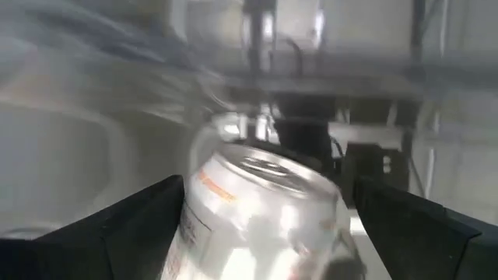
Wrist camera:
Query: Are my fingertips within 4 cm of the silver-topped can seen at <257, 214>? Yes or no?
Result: yes
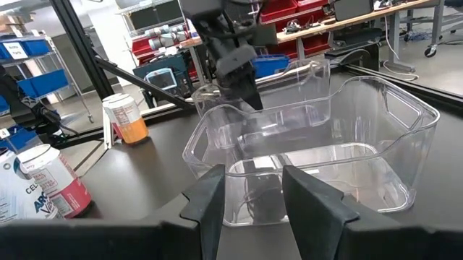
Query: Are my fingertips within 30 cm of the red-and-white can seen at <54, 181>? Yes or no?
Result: no
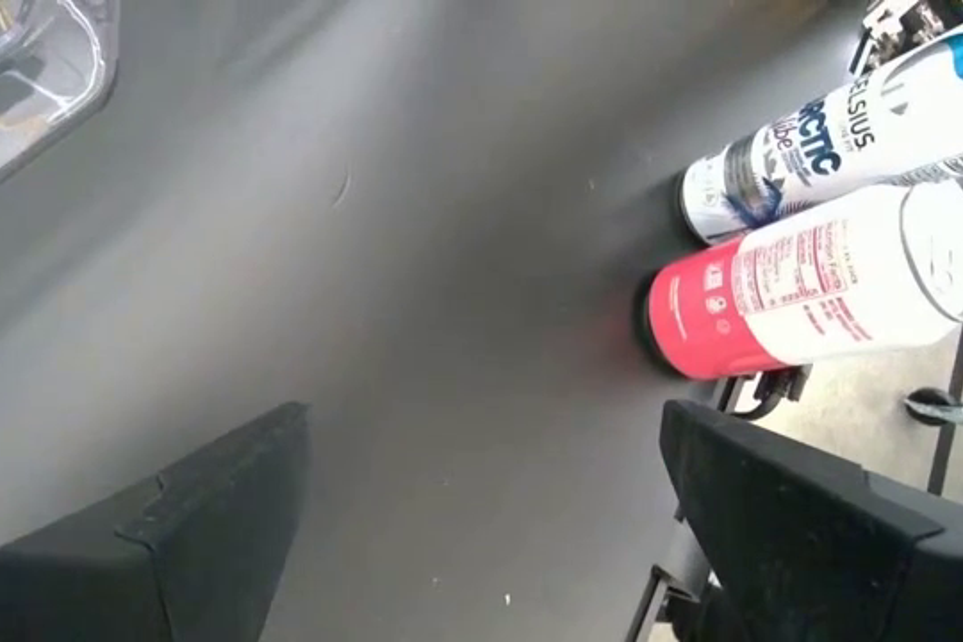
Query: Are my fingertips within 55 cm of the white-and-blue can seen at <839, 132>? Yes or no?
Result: yes
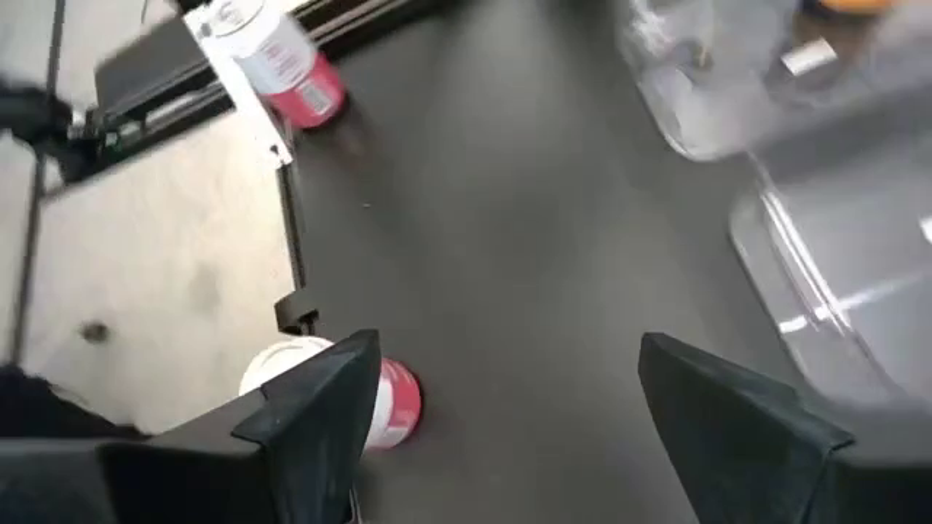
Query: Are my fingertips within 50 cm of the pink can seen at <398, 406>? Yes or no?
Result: yes
